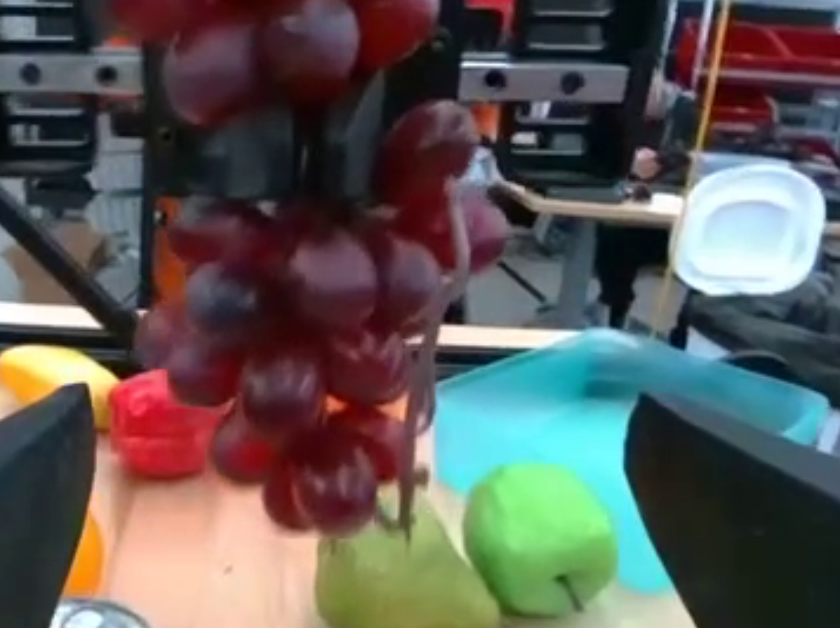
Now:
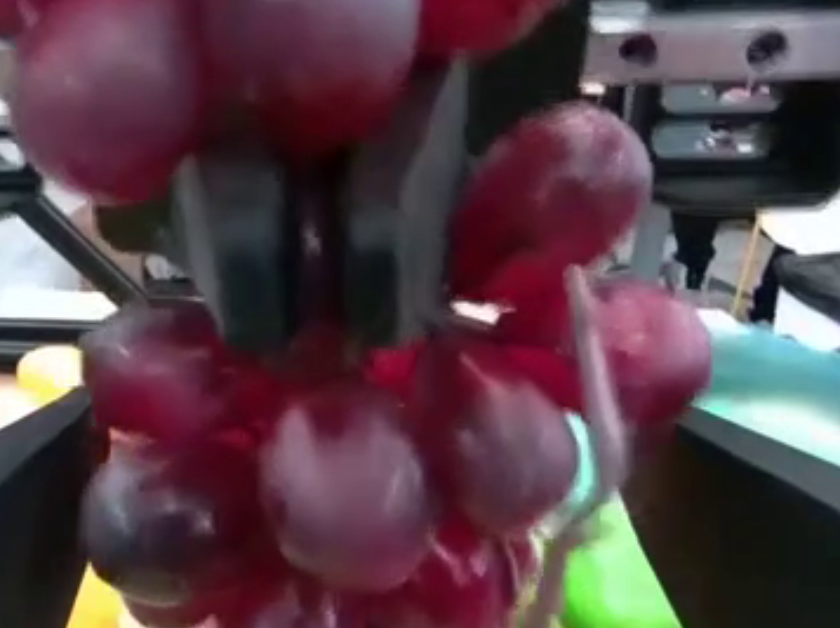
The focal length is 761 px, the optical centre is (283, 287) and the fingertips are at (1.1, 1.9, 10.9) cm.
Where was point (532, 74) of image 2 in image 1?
[421, 84]
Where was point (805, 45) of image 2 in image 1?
[594, 83]
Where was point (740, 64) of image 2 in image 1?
[556, 92]
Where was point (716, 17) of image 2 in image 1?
[543, 64]
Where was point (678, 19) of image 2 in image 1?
[521, 64]
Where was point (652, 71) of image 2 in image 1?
[504, 94]
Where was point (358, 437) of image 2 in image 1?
[338, 248]
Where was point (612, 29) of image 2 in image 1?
[477, 66]
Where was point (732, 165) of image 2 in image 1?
[561, 159]
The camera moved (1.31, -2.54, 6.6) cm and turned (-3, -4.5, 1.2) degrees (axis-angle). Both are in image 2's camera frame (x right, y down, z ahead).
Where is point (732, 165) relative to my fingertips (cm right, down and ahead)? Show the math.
In image 1: (561, 159)
Lens distortion: small
Without the rotation = (561, 159) rotated by (3, 4.5, -1.2) degrees = (631, 106)
Shift in x = 631 − 732 = -101 px
Pixels from centre = 631 − 283 = 348 px
Depth = (focal length × move right − pixels from centre × move ahead) ÷ shift = (761 × 1.31 − 348 × 6.6) ÷ (-101) = (996.91 − 2296.8) ÷ (-101) = -1299.89 ÷ (-101) = 12.9 cm
Right of the camera = (x − centre x) × depth ÷ focal length = (732 − 283) × 12.9 ÷ 761 = 7.6 cm
Down from the camera = (y − centre y) × depth ÷ focal length = (165 − 287) × 12.9 ÷ 761 = -2.1 cm
Offset = (right, down, depth) − fingertips = (7.6, -2.1, 12.9) − (1.1, 1.9, 10.9) = (6.5, -4.0, 2.0) cm
Would the fingertips close on that exact spot? no
